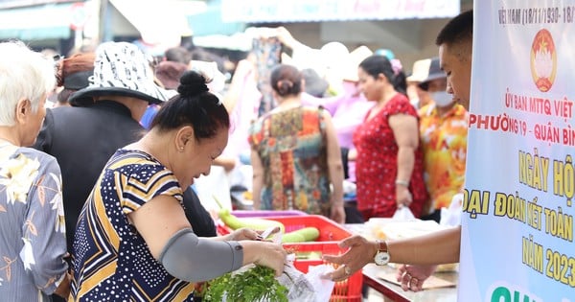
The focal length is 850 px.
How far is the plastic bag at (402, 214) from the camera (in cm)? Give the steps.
Edges: (392, 217), (415, 217)
True size ~ 16.2 cm
Apparent size = 415 - 392 = 23 px
Depth = focal length * true size / apparent size = 850 * 16.2 / 23 = 598.7 cm
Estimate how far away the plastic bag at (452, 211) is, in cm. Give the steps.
Edges: (457, 193), (452, 227)
True size ~ 18.6 cm
Apparent size = sqrt((457 - 452)**2 + (227 - 193)**2) = 34 px
Depth = focal length * true size / apparent size = 850 * 18.6 / 34 = 465.0 cm
